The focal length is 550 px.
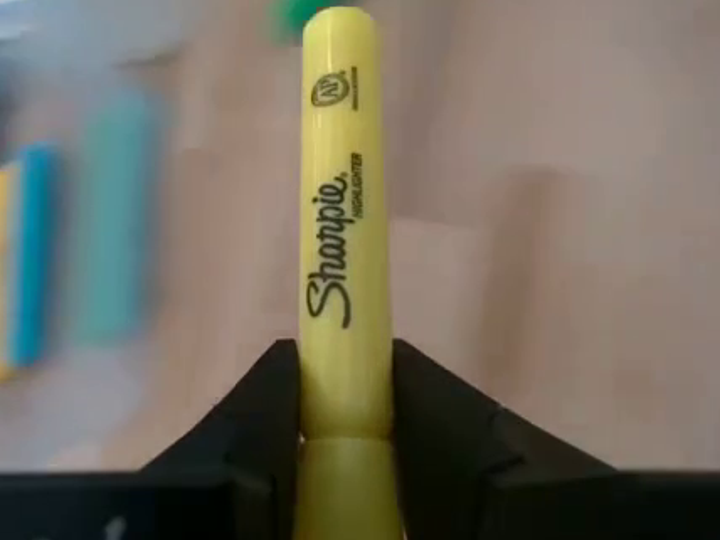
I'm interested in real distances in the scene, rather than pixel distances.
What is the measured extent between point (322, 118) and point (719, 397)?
0.172 metres

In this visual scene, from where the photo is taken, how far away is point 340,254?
96 mm

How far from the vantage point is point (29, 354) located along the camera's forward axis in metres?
0.274

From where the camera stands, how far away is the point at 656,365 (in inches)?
7.95

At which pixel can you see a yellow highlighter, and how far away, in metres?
(335, 202), 0.099 metres

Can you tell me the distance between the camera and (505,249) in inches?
8.57

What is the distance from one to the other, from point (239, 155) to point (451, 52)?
103 mm

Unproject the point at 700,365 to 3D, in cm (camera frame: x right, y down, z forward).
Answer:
(11.4, 3.3, 19.8)

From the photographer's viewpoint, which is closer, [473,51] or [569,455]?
[569,455]

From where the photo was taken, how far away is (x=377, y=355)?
3.58 inches

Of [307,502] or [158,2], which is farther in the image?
[158,2]

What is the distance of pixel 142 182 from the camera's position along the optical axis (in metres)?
0.267

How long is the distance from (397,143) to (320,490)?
174 millimetres

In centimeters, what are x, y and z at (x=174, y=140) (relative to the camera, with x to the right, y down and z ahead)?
(-9.3, -6.5, 26.3)

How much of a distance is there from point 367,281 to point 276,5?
8.01 inches

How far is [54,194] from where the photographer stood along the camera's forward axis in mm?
279

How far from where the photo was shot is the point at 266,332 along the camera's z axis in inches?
9.63
